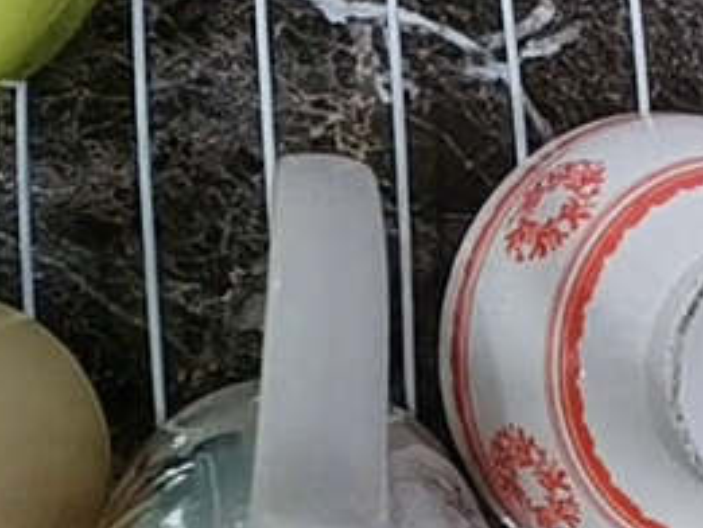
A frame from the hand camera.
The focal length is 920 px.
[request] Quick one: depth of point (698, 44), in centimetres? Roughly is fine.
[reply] 24 centimetres
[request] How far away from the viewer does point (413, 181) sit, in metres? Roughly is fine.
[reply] 0.24 metres
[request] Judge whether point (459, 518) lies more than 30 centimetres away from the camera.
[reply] No
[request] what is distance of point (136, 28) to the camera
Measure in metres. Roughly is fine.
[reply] 0.22 metres
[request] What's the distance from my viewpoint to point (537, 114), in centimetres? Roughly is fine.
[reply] 24 centimetres
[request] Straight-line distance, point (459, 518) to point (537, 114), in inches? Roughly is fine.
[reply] 5 inches
